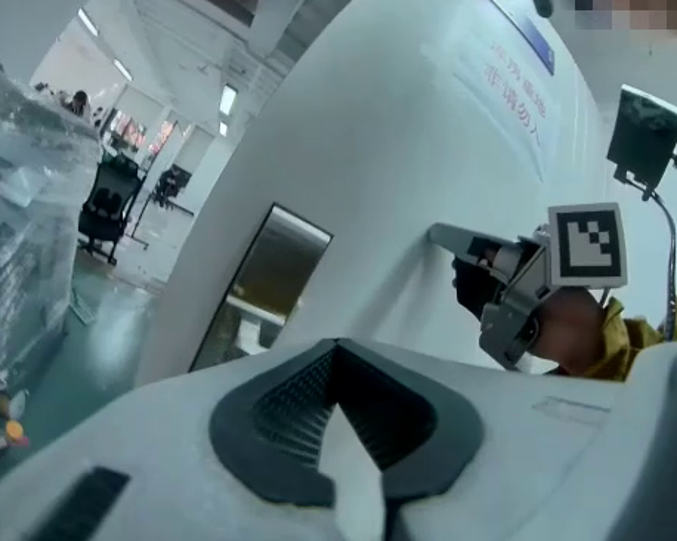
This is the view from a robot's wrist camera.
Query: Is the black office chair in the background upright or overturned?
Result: Upright
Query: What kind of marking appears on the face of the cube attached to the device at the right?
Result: A black-and-white square marker pattern
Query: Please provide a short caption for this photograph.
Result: Gripper view of a white surface with red lettering in an office
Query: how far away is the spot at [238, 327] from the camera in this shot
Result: 21.3 cm
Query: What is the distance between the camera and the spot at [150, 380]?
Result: 19.9 cm
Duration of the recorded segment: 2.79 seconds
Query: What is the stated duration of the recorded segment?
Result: 2.79 seconds
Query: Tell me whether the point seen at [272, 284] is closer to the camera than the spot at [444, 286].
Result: yes
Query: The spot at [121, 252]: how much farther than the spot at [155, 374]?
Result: 174.0 cm
